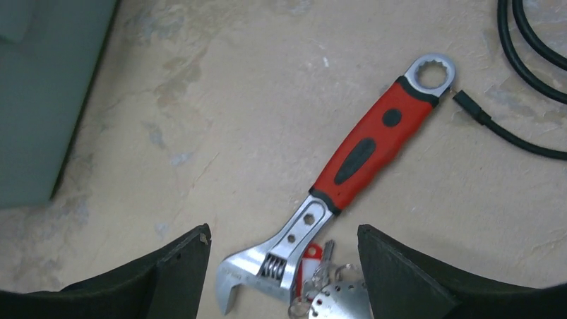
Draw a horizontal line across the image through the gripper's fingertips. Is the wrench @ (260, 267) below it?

Yes.

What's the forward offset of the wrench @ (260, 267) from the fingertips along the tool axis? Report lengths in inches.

1.1 in from the fingertips.

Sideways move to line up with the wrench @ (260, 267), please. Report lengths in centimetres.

1.9 cm left or so.

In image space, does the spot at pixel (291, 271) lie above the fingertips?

No.

